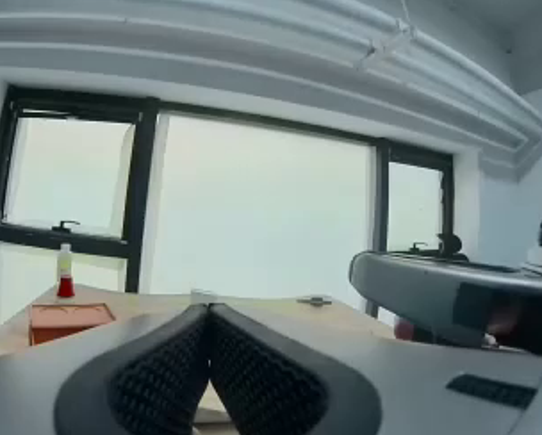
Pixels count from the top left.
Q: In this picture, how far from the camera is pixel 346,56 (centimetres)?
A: About 125.7 centimetres.
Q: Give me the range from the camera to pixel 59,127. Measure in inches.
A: That's 46.7 inches.
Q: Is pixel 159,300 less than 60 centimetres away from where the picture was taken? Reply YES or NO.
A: NO
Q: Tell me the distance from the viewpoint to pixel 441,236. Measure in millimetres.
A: That's 2350 millimetres.
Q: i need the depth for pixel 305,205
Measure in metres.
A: The depth is 1.816 metres.
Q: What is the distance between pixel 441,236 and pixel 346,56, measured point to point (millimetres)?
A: The distance is about 1837 millimetres.
